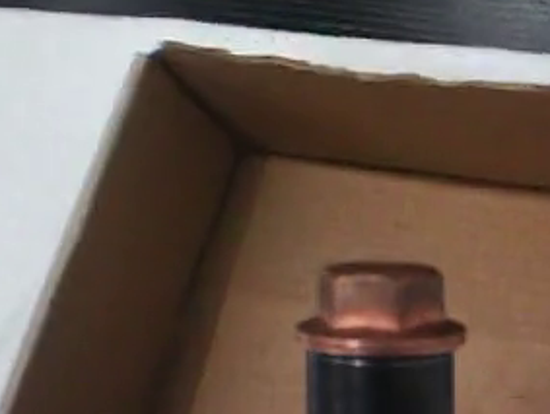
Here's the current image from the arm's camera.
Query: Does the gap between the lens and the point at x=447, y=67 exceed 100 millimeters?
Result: yes
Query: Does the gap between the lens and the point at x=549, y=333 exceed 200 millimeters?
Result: yes
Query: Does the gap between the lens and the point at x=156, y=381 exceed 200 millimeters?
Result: yes
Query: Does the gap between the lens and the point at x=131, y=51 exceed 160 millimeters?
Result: yes
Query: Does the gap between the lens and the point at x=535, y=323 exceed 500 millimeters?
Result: no
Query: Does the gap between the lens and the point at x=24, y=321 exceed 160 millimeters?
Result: yes
